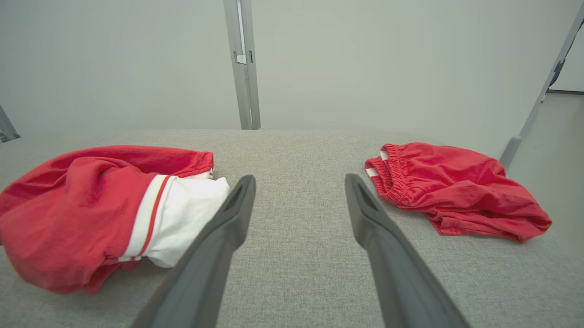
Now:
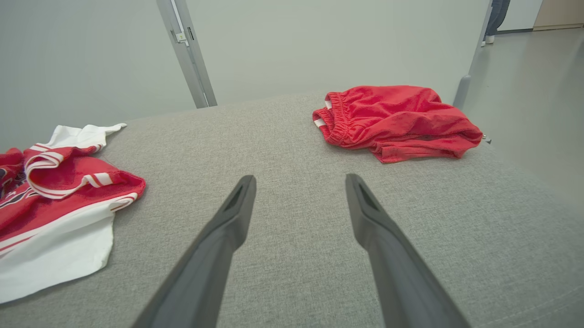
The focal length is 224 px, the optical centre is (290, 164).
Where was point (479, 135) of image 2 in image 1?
[548, 222]
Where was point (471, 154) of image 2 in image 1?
[535, 240]
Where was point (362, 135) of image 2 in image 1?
[422, 200]
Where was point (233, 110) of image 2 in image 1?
[283, 140]
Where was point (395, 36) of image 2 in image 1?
[449, 86]
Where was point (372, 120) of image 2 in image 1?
[433, 184]
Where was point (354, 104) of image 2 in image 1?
[412, 160]
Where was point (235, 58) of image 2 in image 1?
[287, 84]
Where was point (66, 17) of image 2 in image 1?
[143, 25]
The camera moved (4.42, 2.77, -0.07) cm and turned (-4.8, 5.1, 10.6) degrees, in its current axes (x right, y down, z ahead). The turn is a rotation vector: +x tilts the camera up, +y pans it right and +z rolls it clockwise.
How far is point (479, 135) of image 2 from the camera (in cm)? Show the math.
Match in image 1: (548, 222)
Lens distortion: too large to triangulate
Depth by eye ≈ 25.7 cm
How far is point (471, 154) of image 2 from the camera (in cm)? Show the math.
Match in image 1: (535, 240)
Lens distortion: too large to triangulate
Depth by eye ≈ 27.2 cm
